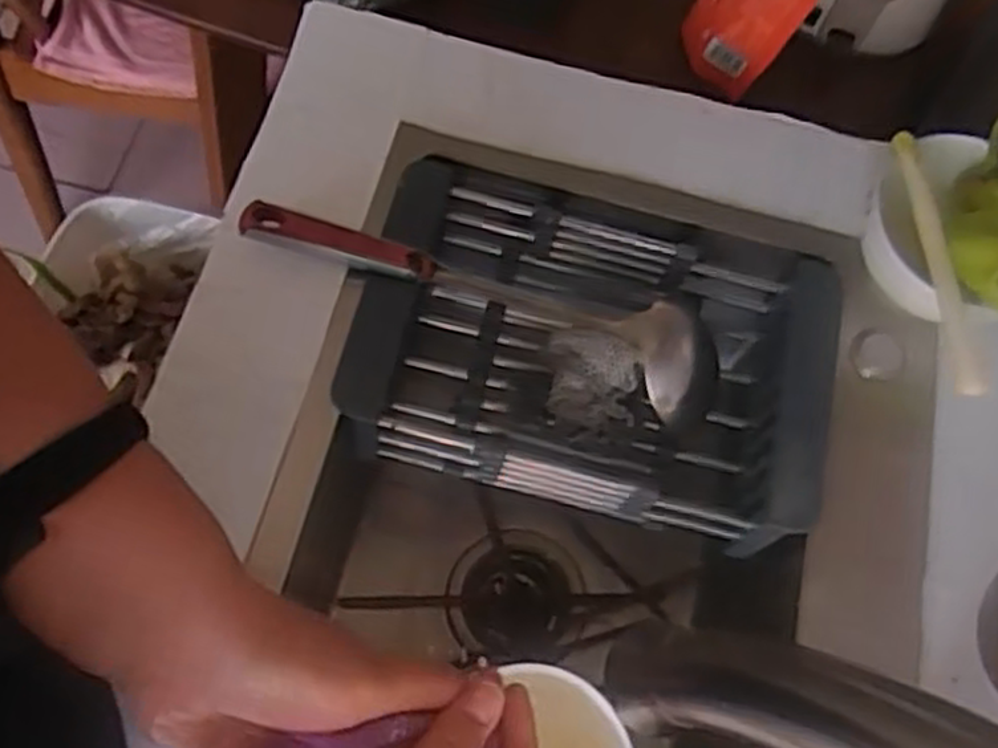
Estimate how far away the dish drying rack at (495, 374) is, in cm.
66.5
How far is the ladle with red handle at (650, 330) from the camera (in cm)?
63.5
